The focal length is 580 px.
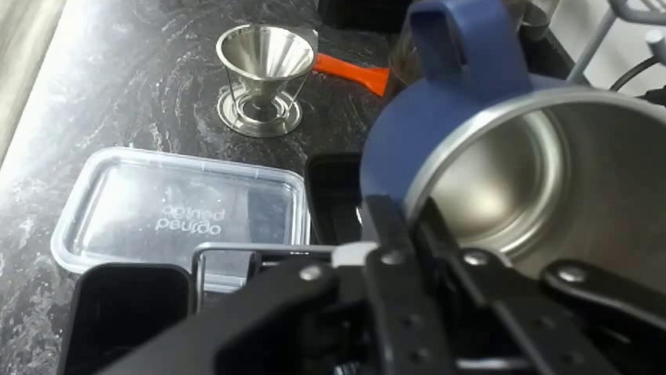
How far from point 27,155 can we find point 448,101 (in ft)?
1.691

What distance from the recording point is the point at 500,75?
157mm

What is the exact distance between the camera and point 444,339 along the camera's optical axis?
96mm

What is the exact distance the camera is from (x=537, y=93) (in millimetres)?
153

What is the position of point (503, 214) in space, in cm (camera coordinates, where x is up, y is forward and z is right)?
(-1.0, 22.3, 6.4)

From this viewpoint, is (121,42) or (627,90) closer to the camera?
(627,90)

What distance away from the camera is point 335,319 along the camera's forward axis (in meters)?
0.123

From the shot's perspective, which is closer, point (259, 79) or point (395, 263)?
point (395, 263)

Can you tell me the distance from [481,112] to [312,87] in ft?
1.863

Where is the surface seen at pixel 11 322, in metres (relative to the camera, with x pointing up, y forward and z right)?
(-0.105, 0.440, -0.251)

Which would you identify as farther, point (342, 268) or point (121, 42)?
point (121, 42)

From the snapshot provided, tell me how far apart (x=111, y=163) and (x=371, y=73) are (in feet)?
1.137

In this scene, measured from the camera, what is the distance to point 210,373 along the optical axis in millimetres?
91

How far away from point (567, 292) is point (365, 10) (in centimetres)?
74.5

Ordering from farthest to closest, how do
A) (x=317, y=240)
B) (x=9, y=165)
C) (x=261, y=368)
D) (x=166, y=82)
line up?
(x=166, y=82)
(x=9, y=165)
(x=317, y=240)
(x=261, y=368)

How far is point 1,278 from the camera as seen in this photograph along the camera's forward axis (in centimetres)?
46.3

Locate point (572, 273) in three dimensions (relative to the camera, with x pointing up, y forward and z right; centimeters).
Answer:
(-1.8, 12.4, 5.0)

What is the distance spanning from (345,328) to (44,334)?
394 mm

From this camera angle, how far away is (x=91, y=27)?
0.724 metres

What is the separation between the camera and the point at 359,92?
71.6 cm

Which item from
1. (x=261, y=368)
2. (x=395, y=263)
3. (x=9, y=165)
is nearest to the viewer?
(x=261, y=368)

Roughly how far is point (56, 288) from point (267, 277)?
16.27 inches

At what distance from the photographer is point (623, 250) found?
19.5 cm
